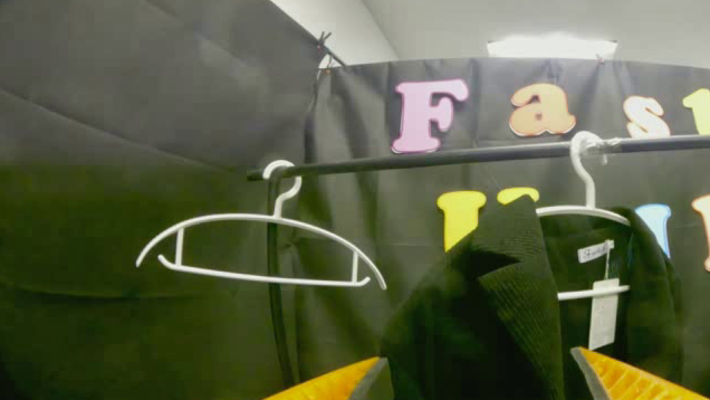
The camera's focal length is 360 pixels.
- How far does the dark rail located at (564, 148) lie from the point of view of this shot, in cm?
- 35.9 centimeters.
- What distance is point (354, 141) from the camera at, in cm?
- 138.2 centimeters.
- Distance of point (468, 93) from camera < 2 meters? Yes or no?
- Yes.
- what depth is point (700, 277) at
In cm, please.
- 75.6 centimeters.
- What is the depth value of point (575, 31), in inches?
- 89.9 inches.
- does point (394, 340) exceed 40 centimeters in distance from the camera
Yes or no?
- No.
